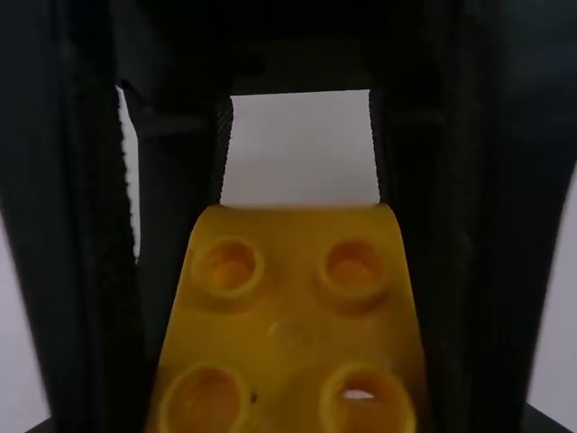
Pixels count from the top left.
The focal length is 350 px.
<question>depth of the brick located at (287, 335)
[1] 24.0 cm
[2] 8.3 cm
[3] 4.9 cm
[4] 14.1 cm</question>
<answer>[3]</answer>
<question>The brick located at (287, 335) is how far from pixel (350, 120)?
[1] 22.0 cm
[2] 14.4 cm
[3] 50.9 cm
[4] 33.5 cm</question>
<answer>[2]</answer>
<question>Check if pixel (453, 78) is closer to camera than pixel (210, 226).
[1] No
[2] Yes</question>
<answer>[2]</answer>
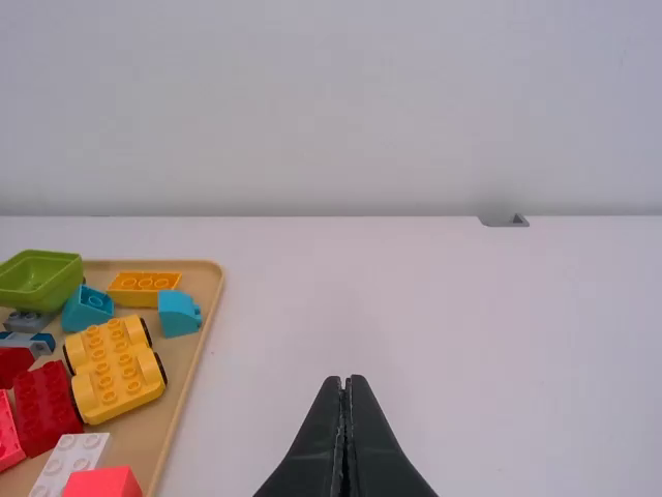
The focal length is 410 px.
<question>depth of the flat yellow-orange brick located at (145, 287)
[1] 68.1 cm
[2] 22.3 cm
[3] 12.7 cm
[4] 38.9 cm</question>
<answer>[4]</answer>
<question>Pixel (136, 308) is how far from pixel (481, 86)?
[1] 9.0 cm
[2] 15.8 cm
[3] 48.2 cm
[4] 27.6 cm</question>
<answer>[3]</answer>
<question>Check if pixel (245, 325) is closer to camera than pixel (630, 181).
[1] Yes
[2] No</question>
<answer>[1]</answer>
